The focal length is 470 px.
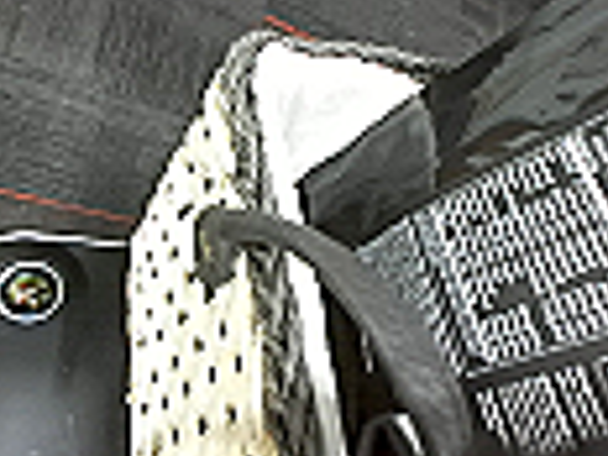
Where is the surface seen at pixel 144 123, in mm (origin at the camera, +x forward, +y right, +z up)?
(747, -250, 164)

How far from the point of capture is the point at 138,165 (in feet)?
2.419

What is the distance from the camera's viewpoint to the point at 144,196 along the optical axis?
735 millimetres

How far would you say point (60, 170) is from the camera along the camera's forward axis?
0.680 meters

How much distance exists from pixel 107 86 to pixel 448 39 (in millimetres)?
797

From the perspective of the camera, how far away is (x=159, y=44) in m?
0.770

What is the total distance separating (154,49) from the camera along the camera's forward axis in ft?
2.505

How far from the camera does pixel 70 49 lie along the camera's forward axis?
70.1 centimetres

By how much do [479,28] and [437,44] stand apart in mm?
176

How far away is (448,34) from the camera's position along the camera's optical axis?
1.128 meters

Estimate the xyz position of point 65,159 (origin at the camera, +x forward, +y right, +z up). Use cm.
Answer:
(68.4, -34.1, 9.8)

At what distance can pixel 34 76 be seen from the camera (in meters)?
0.674

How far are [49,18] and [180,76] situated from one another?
195 millimetres

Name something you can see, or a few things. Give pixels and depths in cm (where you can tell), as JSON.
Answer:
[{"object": "dark carpet floor", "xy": [44, 70], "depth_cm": 68.1}, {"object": "basket", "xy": [191, 374]}]

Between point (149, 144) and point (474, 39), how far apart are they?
868mm
